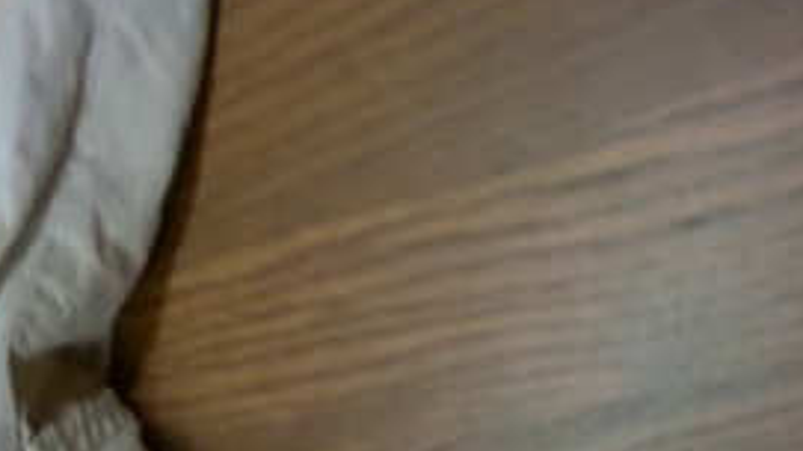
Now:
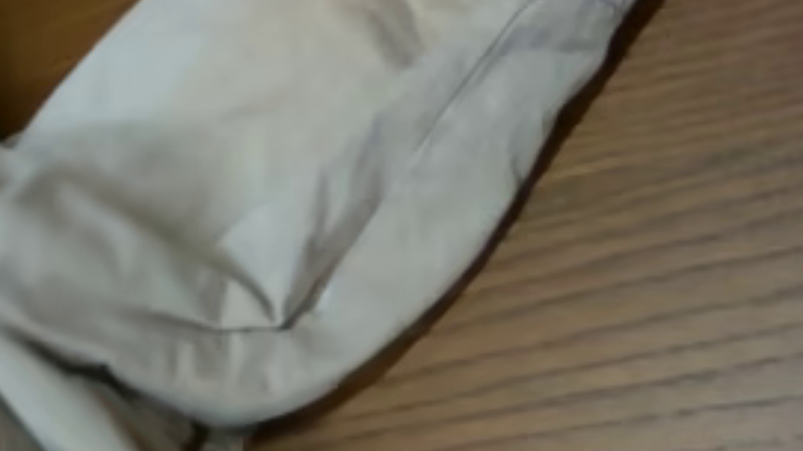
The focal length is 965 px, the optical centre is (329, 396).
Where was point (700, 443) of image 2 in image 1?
[397, 78]
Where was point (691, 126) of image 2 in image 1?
out of view
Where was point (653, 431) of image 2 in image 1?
[358, 79]
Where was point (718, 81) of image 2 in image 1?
out of view
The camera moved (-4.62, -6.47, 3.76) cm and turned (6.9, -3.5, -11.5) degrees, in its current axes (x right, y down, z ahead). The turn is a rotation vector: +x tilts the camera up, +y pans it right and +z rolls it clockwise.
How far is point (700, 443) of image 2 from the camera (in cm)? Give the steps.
Match in image 1: (397, 78)
Lens distortion: small
With the camera's turn undone = (397, 78) rotated by (-6.9, 3.5, 11.5) degrees = (503, 225)
Disparity in y = 225 − 443 = -218 px
Pixels from centre = 225 − 396 = -171 px
Depth = (focal length × move down − pixels from centre × move ahead) ÷ disparity = (965 × (-6.47) − (-171) × 3.76) ÷ (-218) = (-6243.55 − (-642.96)) ÷ (-218) = -5600.59 ÷ (-218) = 25.7 cm
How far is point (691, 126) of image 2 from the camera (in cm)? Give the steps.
Match in image 1: out of view, so can't triangulate
Estimated depth ≈ 27.6 cm
